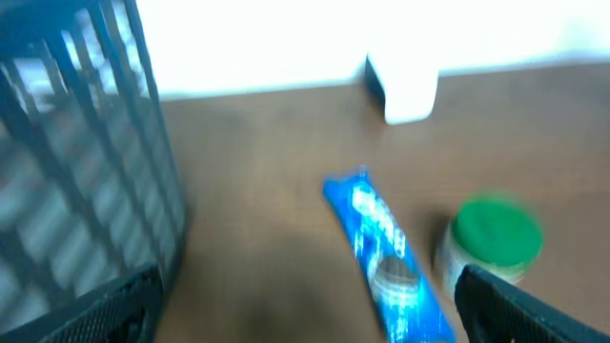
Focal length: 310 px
How far sideways must you move the gripper to be aligned with the jar lid at (497, 230)? In cm, please. No need to be exact.

Right 16 centimetres.

how far forward along the gripper's axis is the jar lid at (497, 230) relative to the finger tips
In cm, please. No need to be exact.

13 centimetres.

